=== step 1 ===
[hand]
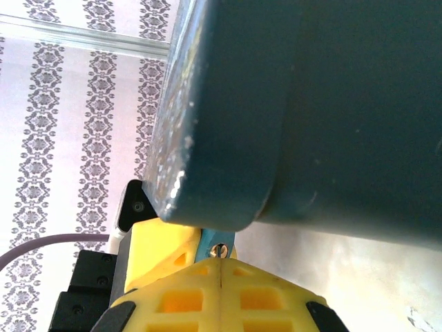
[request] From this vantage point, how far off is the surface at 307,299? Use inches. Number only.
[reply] 2.5
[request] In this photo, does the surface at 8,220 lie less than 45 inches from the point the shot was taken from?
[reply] yep
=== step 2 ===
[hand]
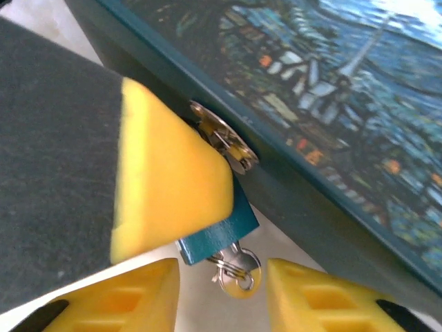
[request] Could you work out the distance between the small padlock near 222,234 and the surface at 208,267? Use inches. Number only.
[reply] 2.0
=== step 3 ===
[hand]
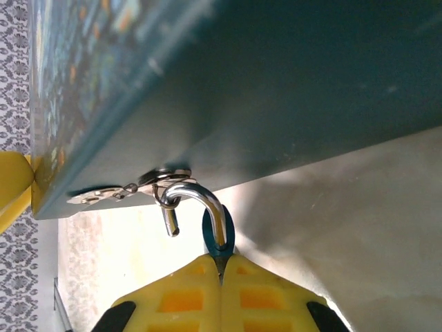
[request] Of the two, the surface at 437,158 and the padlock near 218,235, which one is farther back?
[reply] padlock near 218,235
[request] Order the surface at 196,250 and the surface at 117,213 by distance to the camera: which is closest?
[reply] surface at 196,250
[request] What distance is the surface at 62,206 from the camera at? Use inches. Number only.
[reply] 4.1
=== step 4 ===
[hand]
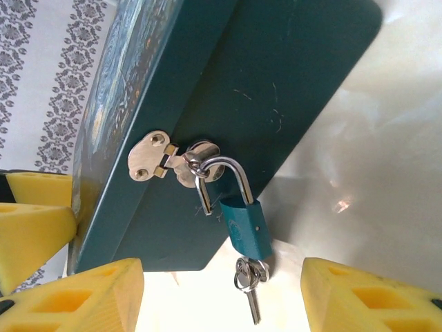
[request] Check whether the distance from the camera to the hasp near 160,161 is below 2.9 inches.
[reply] nope
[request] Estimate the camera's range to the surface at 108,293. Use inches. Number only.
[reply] 2.7
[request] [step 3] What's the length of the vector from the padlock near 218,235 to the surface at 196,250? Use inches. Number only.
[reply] 2.6
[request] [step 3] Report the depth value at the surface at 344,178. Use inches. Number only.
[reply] 3.4
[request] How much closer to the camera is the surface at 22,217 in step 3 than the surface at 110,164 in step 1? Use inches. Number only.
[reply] 4.6
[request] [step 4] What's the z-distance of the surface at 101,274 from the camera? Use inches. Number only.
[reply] 3.1
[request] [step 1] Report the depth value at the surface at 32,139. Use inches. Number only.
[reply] 26.4
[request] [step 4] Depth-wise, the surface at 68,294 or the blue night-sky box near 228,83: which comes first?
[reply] surface at 68,294
